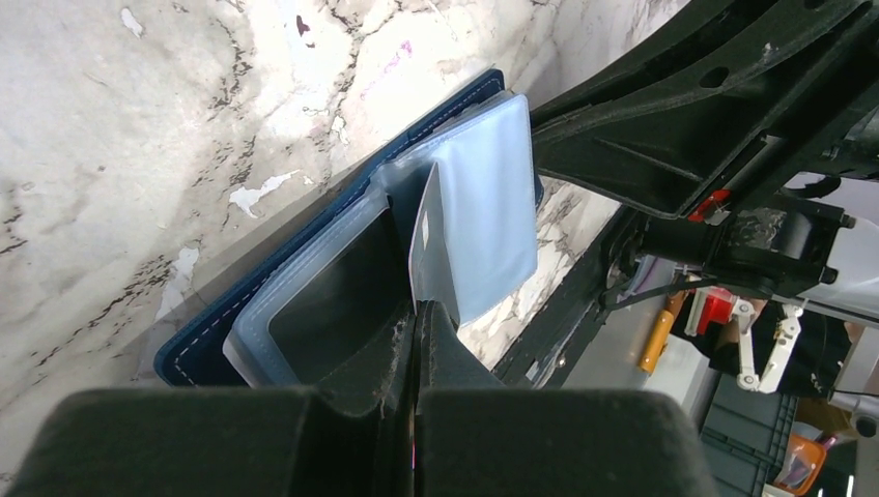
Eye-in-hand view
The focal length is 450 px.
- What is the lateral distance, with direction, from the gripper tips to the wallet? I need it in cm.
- 2.8 cm left
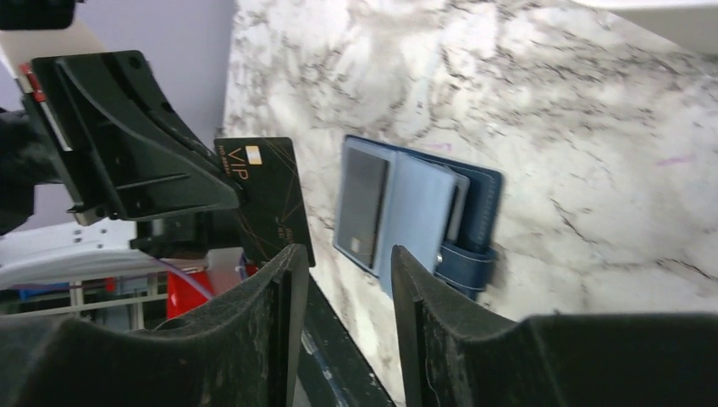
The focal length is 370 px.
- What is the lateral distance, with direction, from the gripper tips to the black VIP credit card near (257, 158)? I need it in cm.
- 5.4 cm left
